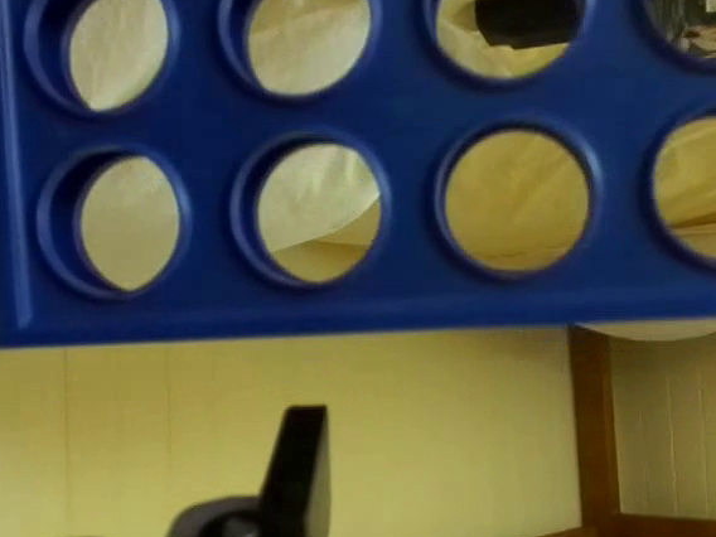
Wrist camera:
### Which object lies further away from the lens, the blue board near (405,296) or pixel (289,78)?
pixel (289,78)

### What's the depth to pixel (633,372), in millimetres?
2110 mm

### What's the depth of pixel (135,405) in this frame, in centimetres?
146.7 cm

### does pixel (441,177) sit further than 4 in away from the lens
yes

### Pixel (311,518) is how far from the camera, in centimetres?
12.9 cm

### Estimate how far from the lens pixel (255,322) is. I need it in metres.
0.161 m

